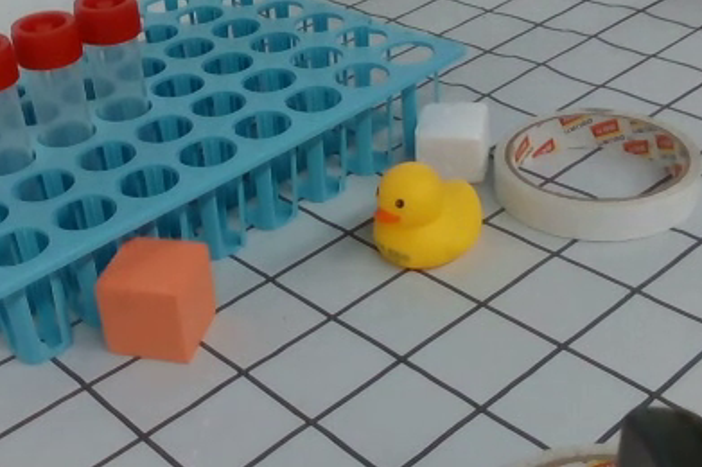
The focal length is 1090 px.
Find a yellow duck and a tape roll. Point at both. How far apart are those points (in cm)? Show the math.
Yellow duck: at (429, 220), depth ≈ 47.4 cm
Tape roll: at (570, 216), depth ≈ 48.9 cm
Difference across the image ≈ 6.4 cm
Depth difference = 48.9 - 47.4 = 1.5 cm
Total distance = sqrt(difference across the image^2 + depth difference^2) = sqrt(6.4^2 + 1.5^2) = 6.6 cm
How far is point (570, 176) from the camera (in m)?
0.533
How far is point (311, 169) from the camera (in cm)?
52.7
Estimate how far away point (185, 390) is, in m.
0.422
